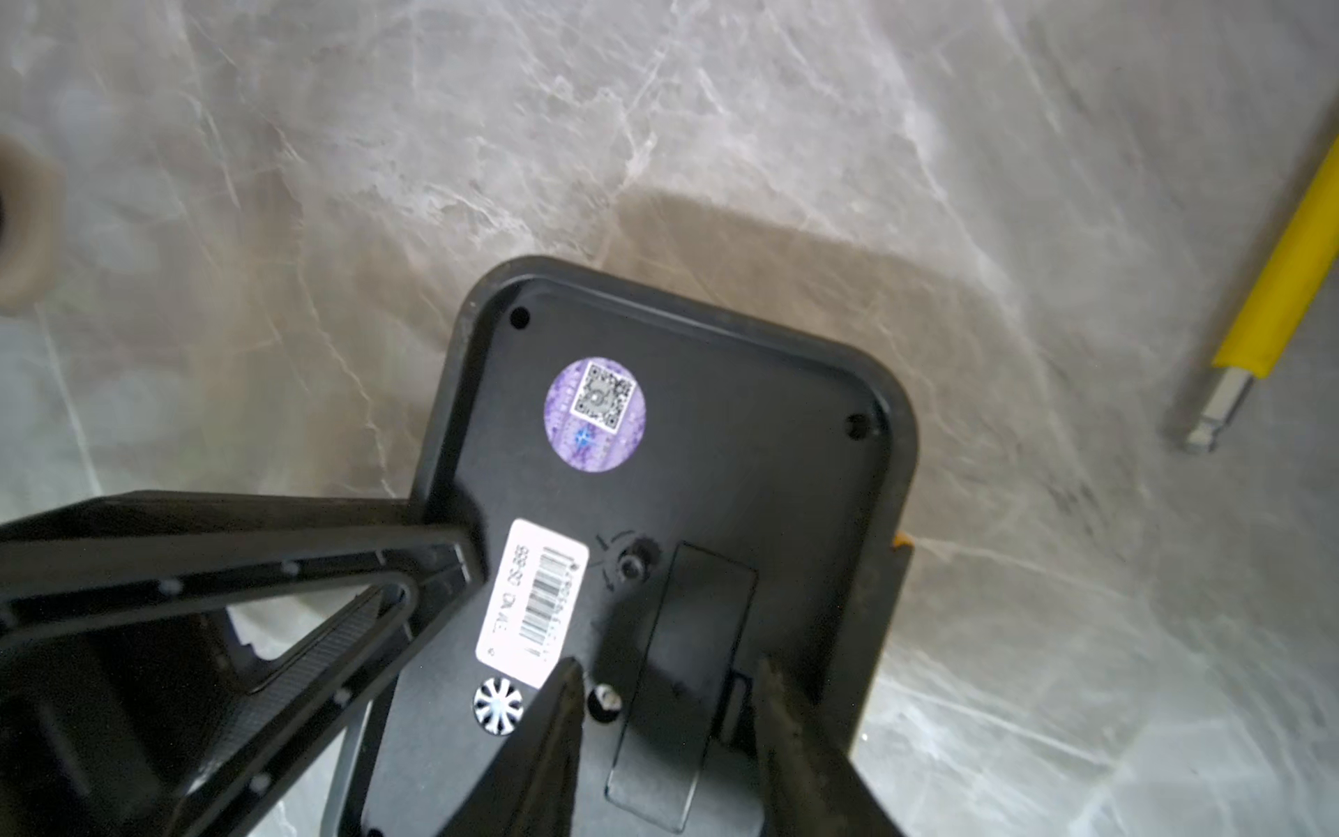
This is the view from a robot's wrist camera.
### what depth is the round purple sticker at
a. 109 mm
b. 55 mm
a. 109 mm

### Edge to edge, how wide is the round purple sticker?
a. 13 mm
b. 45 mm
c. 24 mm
c. 24 mm

